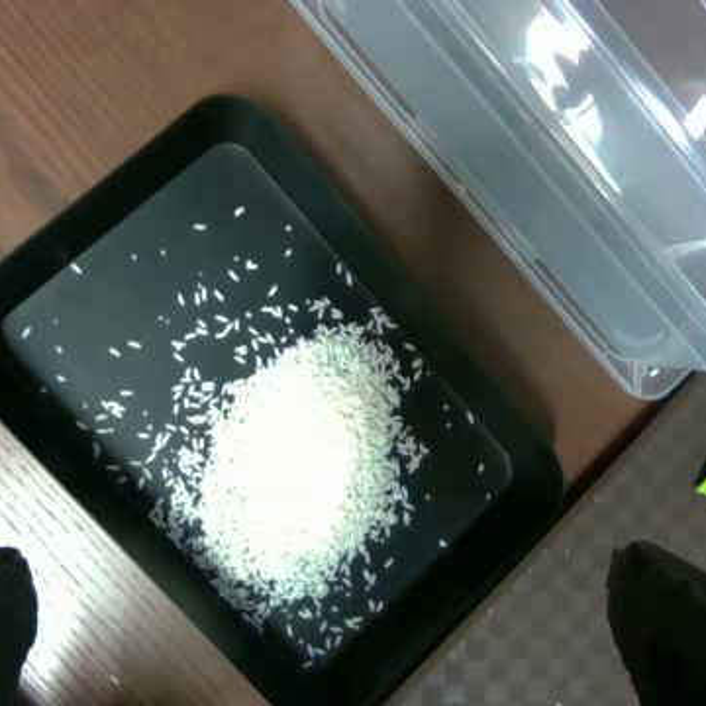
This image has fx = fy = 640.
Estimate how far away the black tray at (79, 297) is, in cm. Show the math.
Actual size ~ 29.1 cm
Edges: (75, 203), (464, 615)
Apparent size = sqrt((464 - 75)**2 + (615 - 203)**2) = 567 px
Distance = focal length * actual size / apparent size = 640 * 29.1 / 567 = 32.8 cm
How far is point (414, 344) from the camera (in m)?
0.353
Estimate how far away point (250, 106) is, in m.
0.323
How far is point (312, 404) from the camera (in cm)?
34.3
